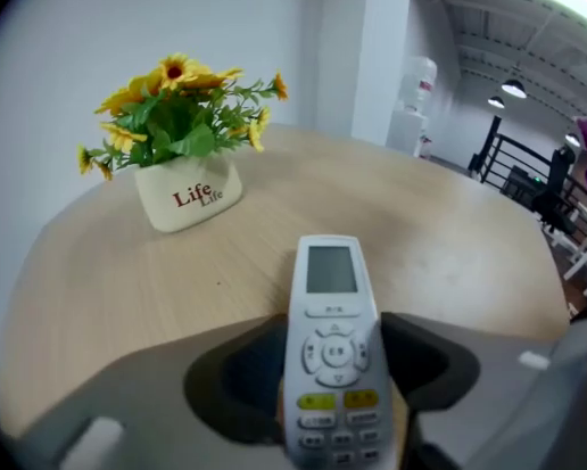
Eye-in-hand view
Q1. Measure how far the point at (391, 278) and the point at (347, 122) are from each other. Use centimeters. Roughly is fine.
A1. Approximately 85 cm

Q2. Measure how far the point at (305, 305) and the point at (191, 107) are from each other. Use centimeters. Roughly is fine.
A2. Approximately 19 cm

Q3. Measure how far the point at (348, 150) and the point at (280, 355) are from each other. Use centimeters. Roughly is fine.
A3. Approximately 43 cm

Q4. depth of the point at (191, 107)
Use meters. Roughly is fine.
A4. Approximately 0.13 m

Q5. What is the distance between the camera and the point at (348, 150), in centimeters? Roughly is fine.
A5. Approximately 38 cm

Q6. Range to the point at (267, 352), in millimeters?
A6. Approximately 72 mm

